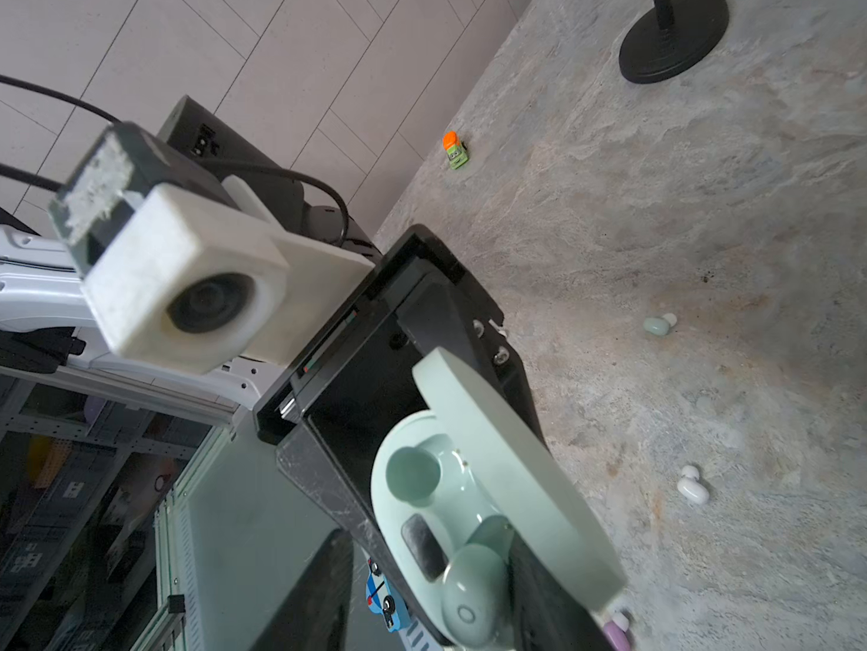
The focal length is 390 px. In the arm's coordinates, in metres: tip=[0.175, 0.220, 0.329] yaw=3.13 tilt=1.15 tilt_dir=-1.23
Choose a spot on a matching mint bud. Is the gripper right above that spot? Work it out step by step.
Matching mint bud: pixel (656, 324)
Where the gripper would land: (439, 555)
Error right in the picture ~ 0.054 m
Error up in the picture ~ 0.190 m
Picture right, in the arm's axes = (cos(yaw), sin(yaw)) = (cos(3.13), sin(3.13)) = (-1.000, 0.012)
Picture up, in the arm's axes = (-sin(yaw), cos(yaw)) = (-0.012, -1.000)
Move = error right * picture right + error up * picture up = 0.054 * (-1.000, 0.012) + 0.190 * (-0.012, -1.000) = (-0.056, -0.189) m
Target = tip + move = (0.175, 0.220) + (-0.056, -0.189) = (0.119, 0.031) m
Distance to move = sqrt((-0.056)**2 + (-0.189)**2) = 0.197 m
Lined up (within 0.02 m)? 0.197 >= 0.02, so no
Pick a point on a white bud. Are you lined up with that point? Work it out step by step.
White bud: pixel (693, 489)
Where the gripper would land: (439, 555)
Error right in the picture ~ 0.039 m
Error up in the picture ~ 0.054 m
Picture right, in the arm's axes = (cos(yaw), sin(yaw)) = (cos(3.13), sin(3.13)) = (-1.000, 0.012)
Picture up, in the arm's axes = (-sin(yaw), cos(yaw)) = (-0.012, -1.000)
Move = error right * picture right + error up * picture up = 0.039 * (-1.000, 0.012) + 0.054 * (-0.012, -1.000) = (-0.040, -0.054) m
Target = tip + move = (0.175, 0.220) + (-0.040, -0.054) = (0.135, 0.166) m
Distance to move = sqrt((-0.040)**2 + (-0.054)**2) = 0.067 m
Lined up (within 0.02 m)? 0.067 >= 0.02, so no
